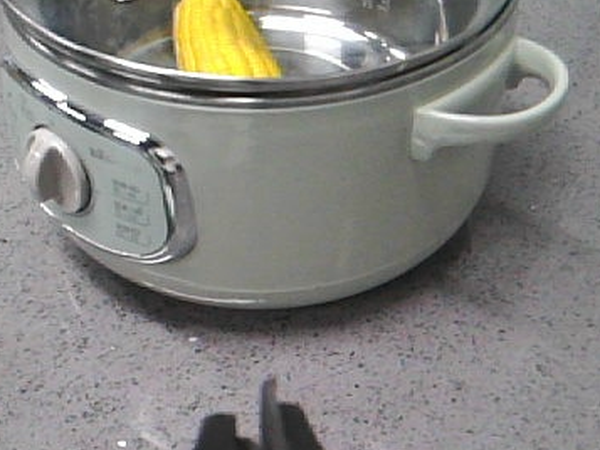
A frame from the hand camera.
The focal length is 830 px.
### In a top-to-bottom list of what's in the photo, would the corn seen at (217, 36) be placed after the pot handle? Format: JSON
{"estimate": "no"}

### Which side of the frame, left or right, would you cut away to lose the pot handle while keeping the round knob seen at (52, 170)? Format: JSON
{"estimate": "right"}

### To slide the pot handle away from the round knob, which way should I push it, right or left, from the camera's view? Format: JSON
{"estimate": "right"}

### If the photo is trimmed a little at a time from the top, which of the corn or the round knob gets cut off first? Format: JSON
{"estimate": "the corn"}

